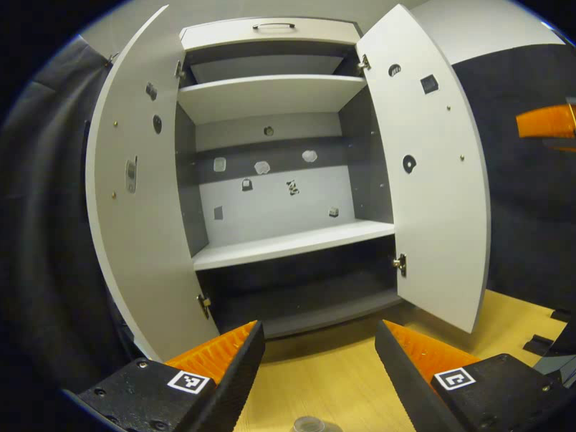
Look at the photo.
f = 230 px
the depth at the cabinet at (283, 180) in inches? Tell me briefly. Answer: Roughly 27.8 inches from the viewpoint.
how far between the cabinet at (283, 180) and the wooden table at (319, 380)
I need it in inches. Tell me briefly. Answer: approx 24.8 inches
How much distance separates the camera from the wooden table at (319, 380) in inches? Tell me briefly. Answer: Maybe 14.6 inches.
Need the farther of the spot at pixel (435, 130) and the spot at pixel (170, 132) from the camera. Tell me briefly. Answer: the spot at pixel (170, 132)
